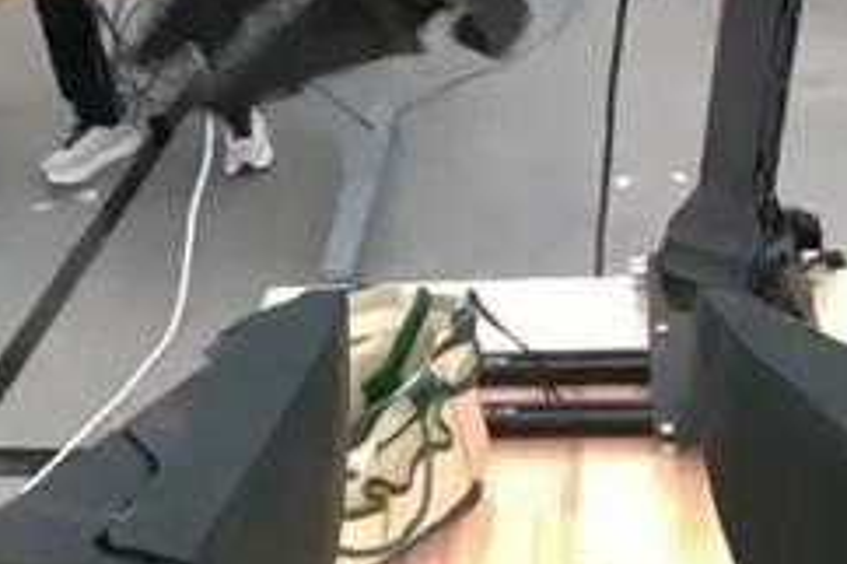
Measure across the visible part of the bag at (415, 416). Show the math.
Actual size ≈ 16.4 cm
Endpoints: (409, 544), (422, 289)
Size in the image = √((422 - 409)² + (544 - 289)²) = 255 px
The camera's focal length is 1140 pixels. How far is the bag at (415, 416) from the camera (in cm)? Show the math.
Depth = focal length · actual size / size in the image = 1140 · 16.4 / 255 = 73.3 cm
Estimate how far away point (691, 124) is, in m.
2.874
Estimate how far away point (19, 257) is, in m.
2.753
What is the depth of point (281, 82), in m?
0.406
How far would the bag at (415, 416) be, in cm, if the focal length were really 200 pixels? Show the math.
Depth = focal length · actual size / size in the image = 200 · 16.4 / 255 = 12.9 cm
